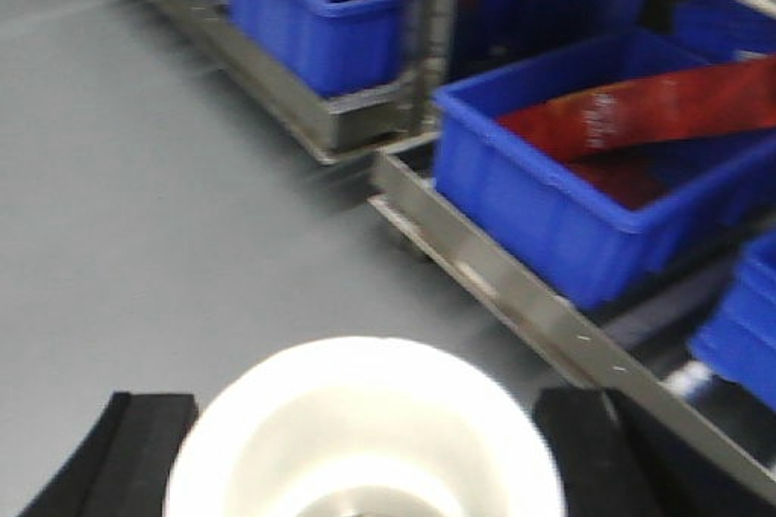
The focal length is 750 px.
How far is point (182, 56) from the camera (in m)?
2.217
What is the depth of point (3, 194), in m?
1.614
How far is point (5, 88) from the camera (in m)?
1.936
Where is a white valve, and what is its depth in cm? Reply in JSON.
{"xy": [366, 485], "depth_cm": 11.6}
